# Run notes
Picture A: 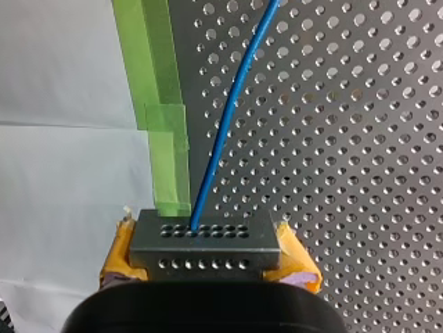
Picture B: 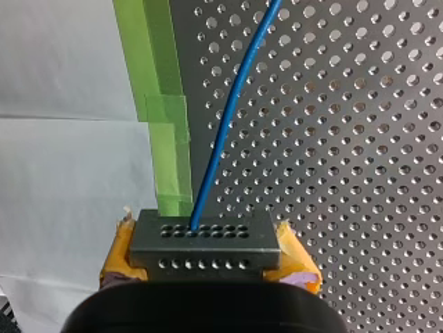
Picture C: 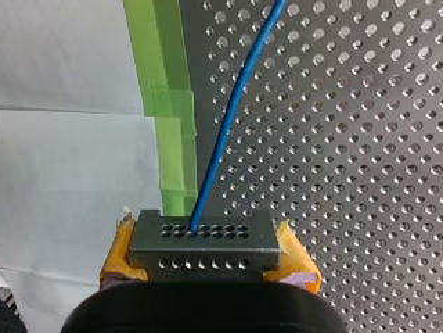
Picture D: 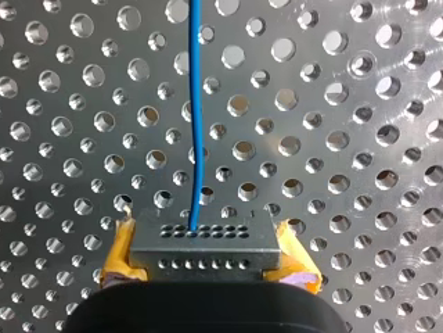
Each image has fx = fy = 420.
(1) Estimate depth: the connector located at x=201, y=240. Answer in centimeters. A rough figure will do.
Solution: 11 cm
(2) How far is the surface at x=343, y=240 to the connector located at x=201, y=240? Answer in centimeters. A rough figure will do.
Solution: 11 cm
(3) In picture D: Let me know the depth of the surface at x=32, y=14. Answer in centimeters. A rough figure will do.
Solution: 17 cm
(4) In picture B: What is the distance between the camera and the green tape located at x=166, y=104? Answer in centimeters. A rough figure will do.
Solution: 40 cm
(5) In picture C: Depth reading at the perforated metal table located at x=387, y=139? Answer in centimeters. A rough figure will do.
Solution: 37 cm
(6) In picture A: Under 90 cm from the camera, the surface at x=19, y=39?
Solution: yes
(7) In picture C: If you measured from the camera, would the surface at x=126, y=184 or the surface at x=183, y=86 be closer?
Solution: the surface at x=183, y=86
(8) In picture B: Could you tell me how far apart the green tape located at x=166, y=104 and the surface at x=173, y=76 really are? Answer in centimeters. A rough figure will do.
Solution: 3 cm
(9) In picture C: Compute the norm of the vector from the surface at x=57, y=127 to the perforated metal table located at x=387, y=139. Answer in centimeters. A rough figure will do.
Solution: 33 cm
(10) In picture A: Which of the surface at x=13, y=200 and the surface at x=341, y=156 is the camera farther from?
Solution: the surface at x=13, y=200
